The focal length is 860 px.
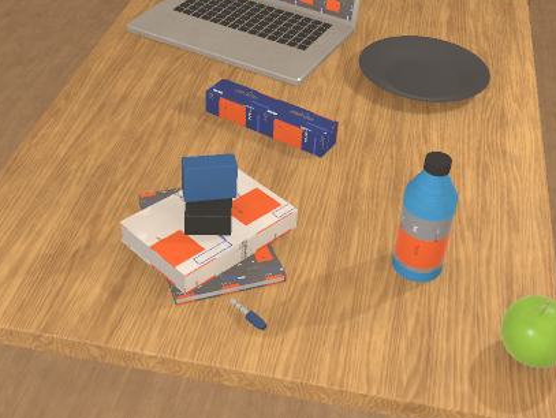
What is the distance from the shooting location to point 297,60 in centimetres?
139.5

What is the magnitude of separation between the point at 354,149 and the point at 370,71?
20.3 cm

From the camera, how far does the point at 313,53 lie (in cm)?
141.6

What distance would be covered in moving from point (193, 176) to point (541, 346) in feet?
1.39

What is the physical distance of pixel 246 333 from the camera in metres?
0.95

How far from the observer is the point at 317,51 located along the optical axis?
4.673 ft

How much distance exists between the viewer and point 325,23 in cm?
150.1

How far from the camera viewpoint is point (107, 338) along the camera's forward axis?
36.71 inches

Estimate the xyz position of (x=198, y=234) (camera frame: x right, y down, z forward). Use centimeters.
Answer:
(-9.3, 2.9, 100.7)

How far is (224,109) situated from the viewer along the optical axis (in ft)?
4.14

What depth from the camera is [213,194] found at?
1008mm

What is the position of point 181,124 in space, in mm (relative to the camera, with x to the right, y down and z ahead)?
(-142, -123, 1253)

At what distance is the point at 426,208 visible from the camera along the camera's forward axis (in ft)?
3.13

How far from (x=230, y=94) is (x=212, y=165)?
0.968 ft

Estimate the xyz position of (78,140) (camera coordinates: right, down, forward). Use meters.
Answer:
(-0.281, -0.098, 1.210)
